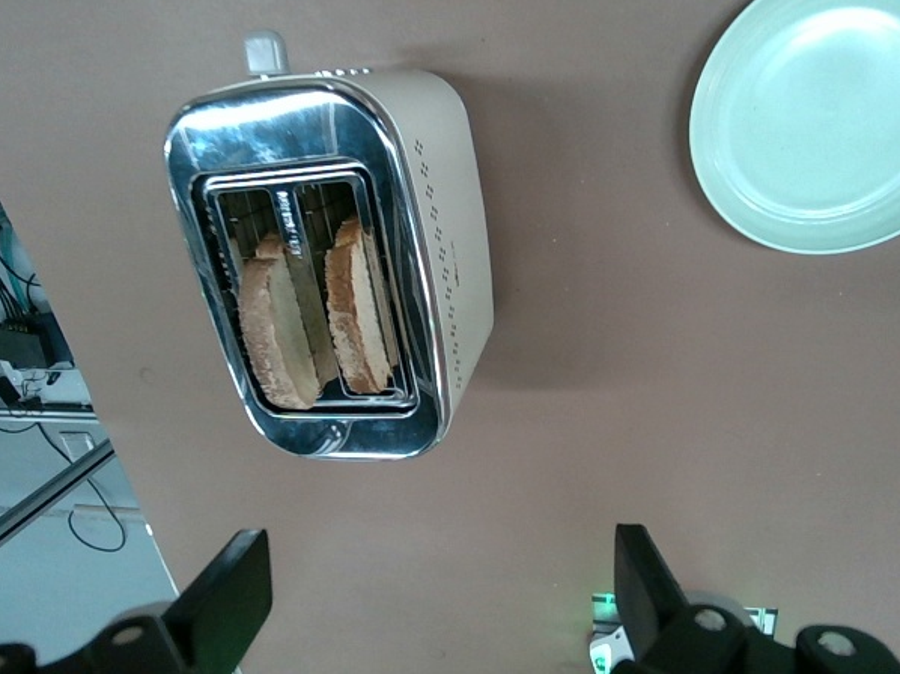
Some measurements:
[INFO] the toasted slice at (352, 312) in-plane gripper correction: Left by 6.1 centimeters, then up by 5.2 centimeters.
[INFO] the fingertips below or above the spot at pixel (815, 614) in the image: Above.
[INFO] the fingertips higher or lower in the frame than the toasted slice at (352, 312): Lower.
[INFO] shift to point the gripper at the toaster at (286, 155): Left by 9.9 centimeters, then up by 13.8 centimeters.
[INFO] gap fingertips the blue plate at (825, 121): 41.7 centimeters.
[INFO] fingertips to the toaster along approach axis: 16.9 centimeters.
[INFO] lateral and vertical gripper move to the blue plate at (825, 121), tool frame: Right by 25.7 centimeters, then up by 18.3 centimeters.
